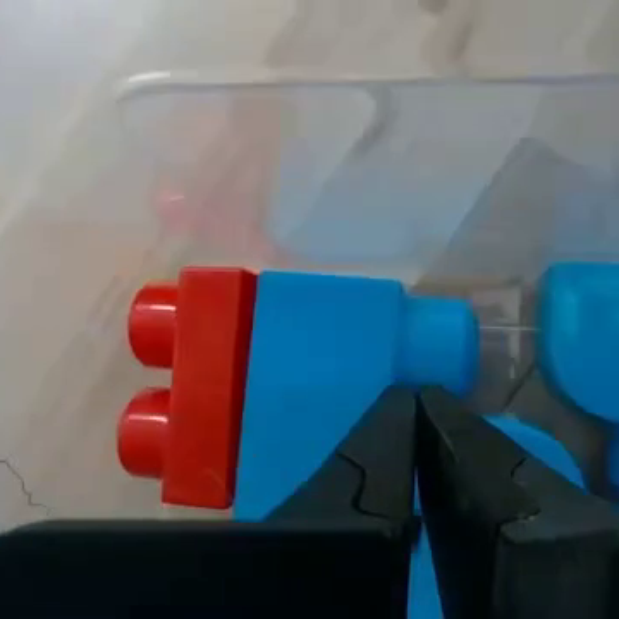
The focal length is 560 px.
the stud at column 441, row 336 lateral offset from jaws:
right by 0.8 centimeters
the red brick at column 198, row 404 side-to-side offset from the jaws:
left by 5.1 centimeters
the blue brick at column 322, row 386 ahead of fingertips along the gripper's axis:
2.0 centimeters
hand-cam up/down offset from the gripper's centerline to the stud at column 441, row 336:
up by 0.4 centimeters
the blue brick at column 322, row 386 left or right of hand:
left
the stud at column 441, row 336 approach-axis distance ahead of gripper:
2.8 centimeters
